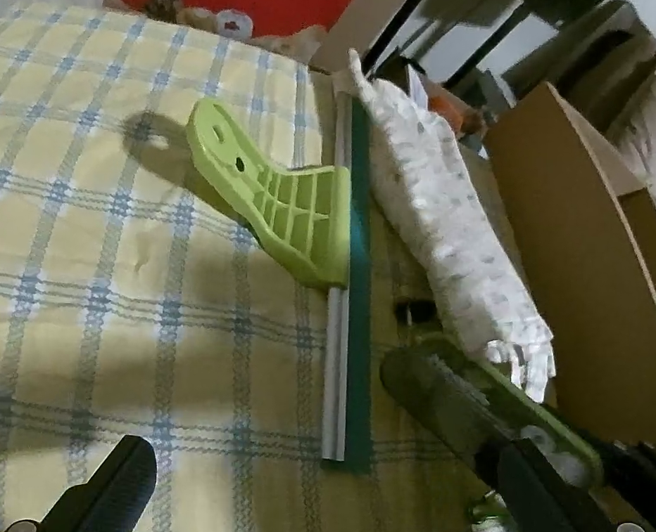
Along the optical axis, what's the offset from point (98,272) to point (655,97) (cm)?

57.6 cm farther.

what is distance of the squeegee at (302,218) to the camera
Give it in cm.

I'd say 20.8 cm.

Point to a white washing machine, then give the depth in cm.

The camera can't see the white washing machine from here.

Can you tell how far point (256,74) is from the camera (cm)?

It's 25.7 cm away.

